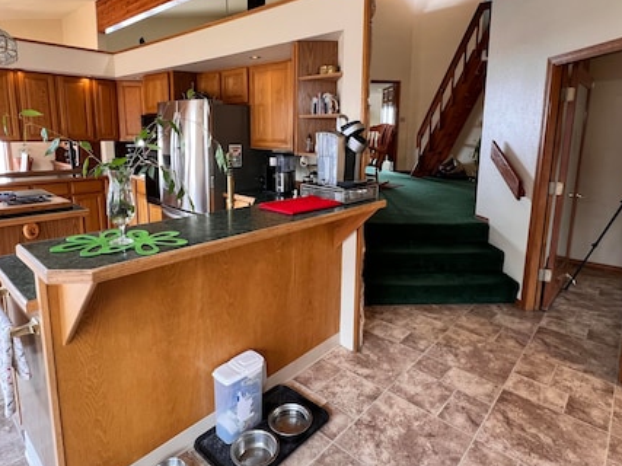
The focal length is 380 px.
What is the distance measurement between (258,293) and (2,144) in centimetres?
620

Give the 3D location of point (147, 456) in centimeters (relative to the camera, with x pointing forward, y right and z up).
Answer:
(191, -76, -103)

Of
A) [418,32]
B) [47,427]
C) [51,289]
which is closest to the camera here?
[51,289]

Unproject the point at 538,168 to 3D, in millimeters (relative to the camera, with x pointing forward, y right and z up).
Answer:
(3245, 1957, 574)

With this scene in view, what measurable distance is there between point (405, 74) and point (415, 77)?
227mm

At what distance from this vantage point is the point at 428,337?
3.18 metres

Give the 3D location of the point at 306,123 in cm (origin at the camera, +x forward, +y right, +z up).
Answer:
(309, -3, 92)

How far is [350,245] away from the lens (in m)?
2.75

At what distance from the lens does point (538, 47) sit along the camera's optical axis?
3194mm

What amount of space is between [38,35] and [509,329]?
334 inches

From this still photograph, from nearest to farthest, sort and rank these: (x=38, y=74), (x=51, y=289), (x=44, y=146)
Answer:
(x=51, y=289) → (x=38, y=74) → (x=44, y=146)

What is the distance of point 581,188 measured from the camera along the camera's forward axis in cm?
432

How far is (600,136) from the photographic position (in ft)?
13.5

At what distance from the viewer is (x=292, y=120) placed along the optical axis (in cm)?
315

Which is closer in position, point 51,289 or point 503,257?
point 51,289

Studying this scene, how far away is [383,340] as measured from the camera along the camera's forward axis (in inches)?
123

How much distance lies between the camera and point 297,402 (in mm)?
2378

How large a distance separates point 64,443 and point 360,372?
1725 millimetres

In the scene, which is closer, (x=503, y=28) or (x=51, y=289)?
(x=51, y=289)

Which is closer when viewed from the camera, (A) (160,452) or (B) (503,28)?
(A) (160,452)

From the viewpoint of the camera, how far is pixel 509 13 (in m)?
3.52

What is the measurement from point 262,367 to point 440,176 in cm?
605

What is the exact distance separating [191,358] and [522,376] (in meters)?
2.17
